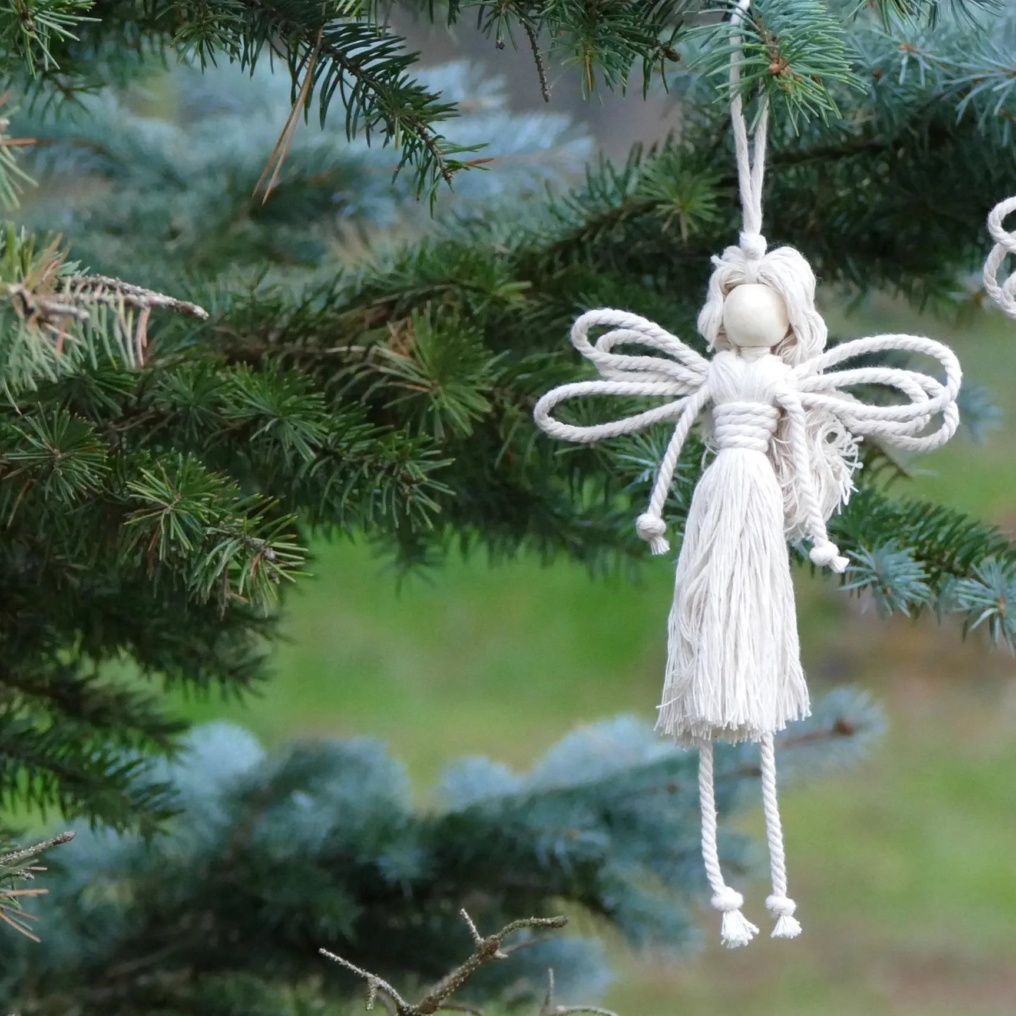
Depth of the white hanging cord at pixel (x=775, y=847) from the viewer? Answer: About 585 millimetres.
Depth of the surface at (x=449, y=835) from the viewer? Answer: About 753 millimetres.
Depth of the surface at (x=1001, y=76) from the viewer? Answer: About 612 millimetres.
Depth of the surface at (x=591, y=863) from the viewer? Answer: About 750 millimetres.
Depth of the surface at (x=789, y=449) from the viewer? Answer: About 569 millimetres.
The white hanging cord at pixel (x=775, y=847) to the surface at (x=591, y=863), how far? Answer: About 172 millimetres.
distance from the surface at (x=449, y=835) to the surface at (x=789, y=449)? Answer: About 226 millimetres.
